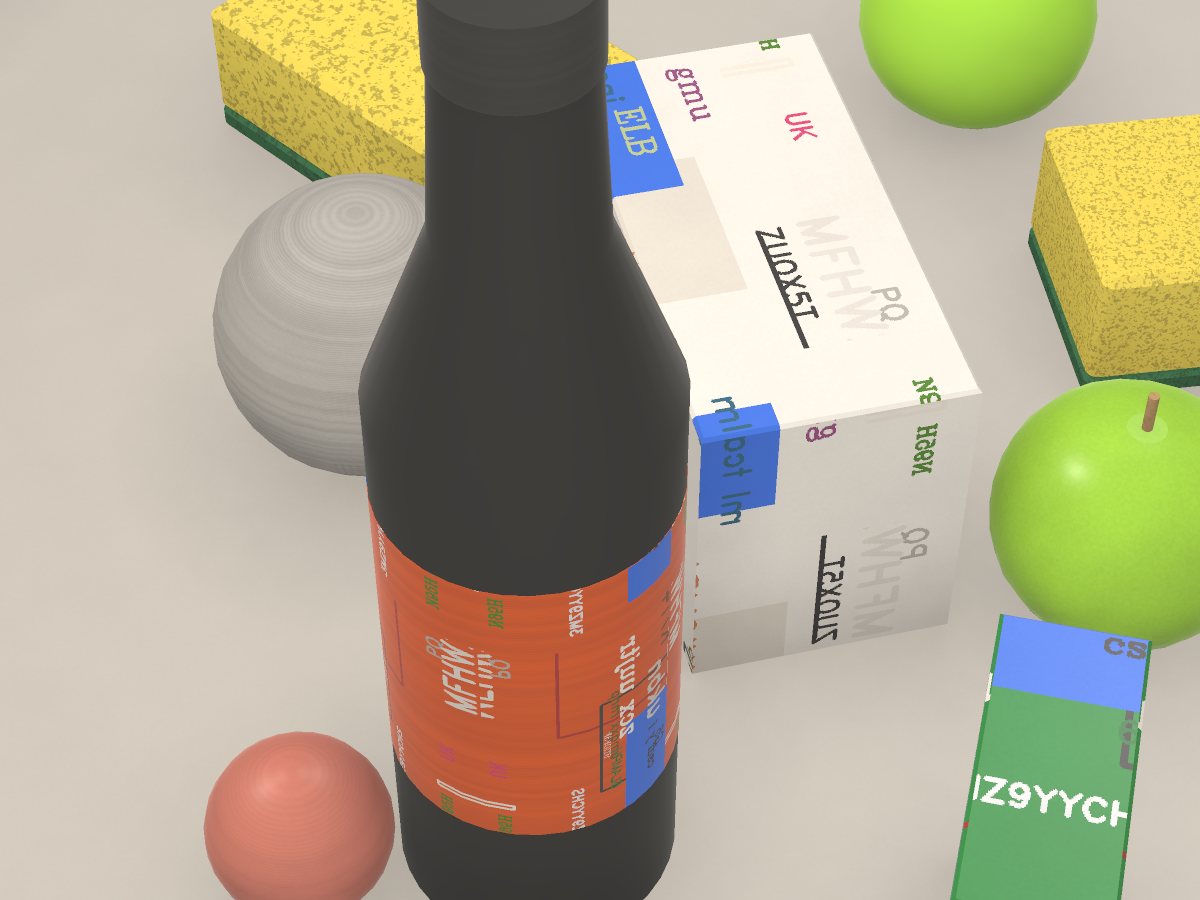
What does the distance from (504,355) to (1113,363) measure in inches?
10.14

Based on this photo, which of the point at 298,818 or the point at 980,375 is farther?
the point at 980,375

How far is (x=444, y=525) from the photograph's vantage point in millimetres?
464

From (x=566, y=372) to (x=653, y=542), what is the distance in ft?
0.157

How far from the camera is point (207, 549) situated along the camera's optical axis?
632 mm

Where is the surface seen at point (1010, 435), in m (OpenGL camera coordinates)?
(0.102, 0.004, -0.657)

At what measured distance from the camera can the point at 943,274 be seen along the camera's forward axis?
69.6cm

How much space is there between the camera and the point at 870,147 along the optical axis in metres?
0.730

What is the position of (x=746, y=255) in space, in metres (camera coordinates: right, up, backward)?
(0.032, 0.043, -0.585)

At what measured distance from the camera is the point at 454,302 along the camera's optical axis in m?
0.441

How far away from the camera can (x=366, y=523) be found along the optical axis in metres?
0.637

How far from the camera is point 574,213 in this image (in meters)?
0.429

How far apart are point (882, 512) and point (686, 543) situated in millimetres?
44

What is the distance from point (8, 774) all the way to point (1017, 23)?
32.1 centimetres

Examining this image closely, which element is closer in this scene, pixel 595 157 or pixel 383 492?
pixel 595 157

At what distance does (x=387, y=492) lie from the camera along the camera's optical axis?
47.1 centimetres
